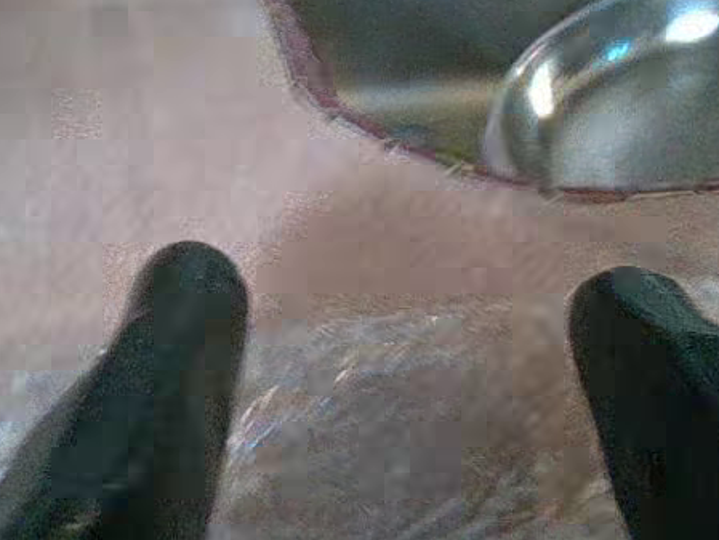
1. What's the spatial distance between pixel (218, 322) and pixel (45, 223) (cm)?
8.8
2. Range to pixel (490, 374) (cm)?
12.5
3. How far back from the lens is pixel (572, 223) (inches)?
6.4
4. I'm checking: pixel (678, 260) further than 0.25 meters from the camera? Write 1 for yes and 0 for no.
0
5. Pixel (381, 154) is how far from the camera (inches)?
7.0
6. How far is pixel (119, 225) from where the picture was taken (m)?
0.151
